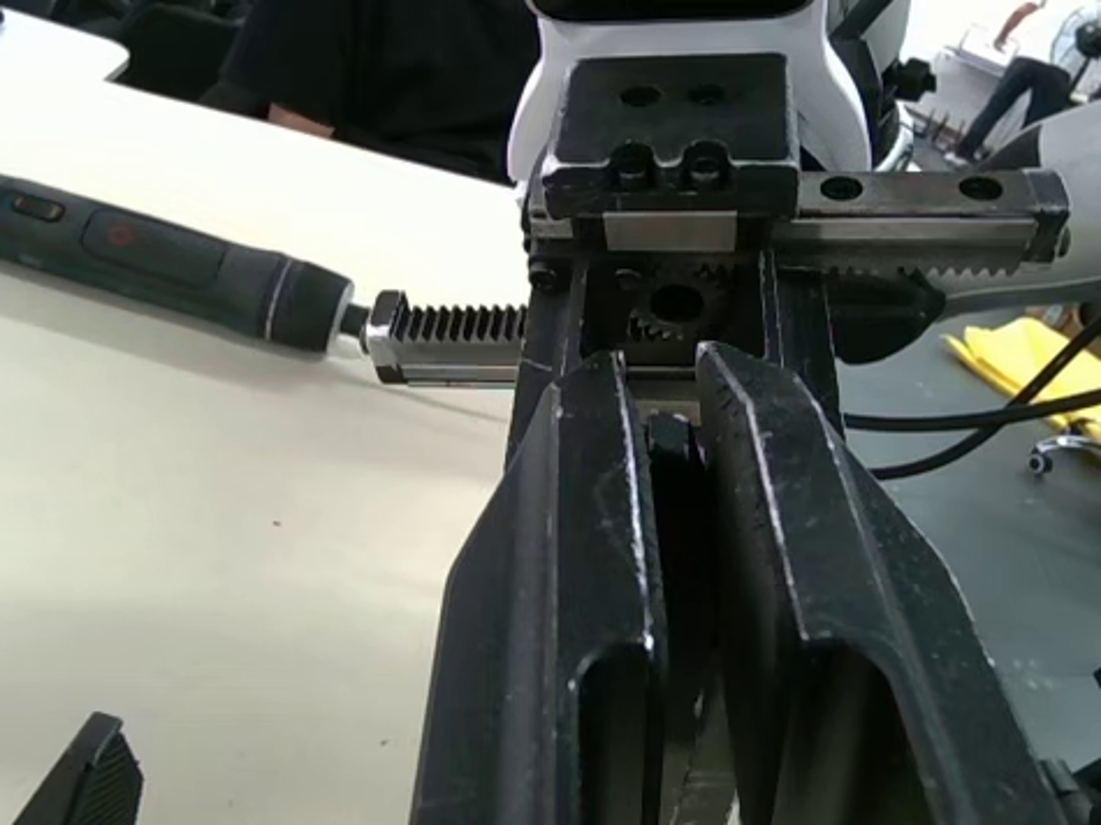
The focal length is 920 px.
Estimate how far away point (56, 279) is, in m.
0.423
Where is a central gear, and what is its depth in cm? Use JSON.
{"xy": [684, 295], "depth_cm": 14.0}
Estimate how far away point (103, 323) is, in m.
0.405
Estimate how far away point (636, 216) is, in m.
0.129
